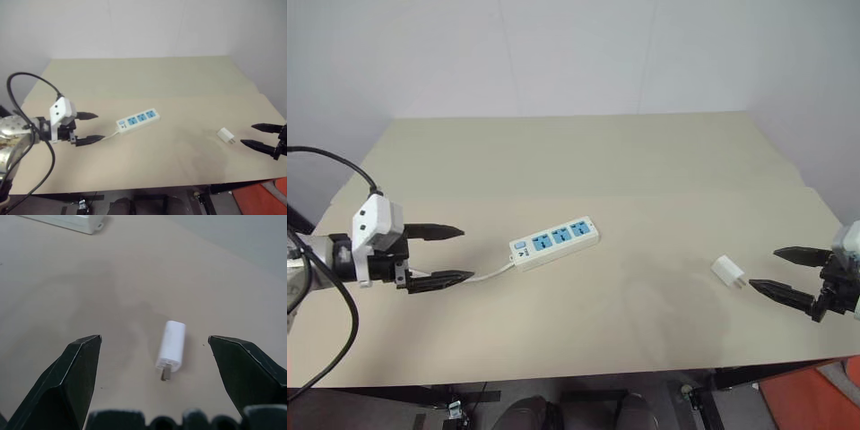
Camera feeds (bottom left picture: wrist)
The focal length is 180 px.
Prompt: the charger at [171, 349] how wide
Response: 2.3 centimetres

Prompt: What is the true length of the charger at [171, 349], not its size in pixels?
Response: 6.2 centimetres

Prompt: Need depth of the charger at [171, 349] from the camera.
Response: 17.3 centimetres

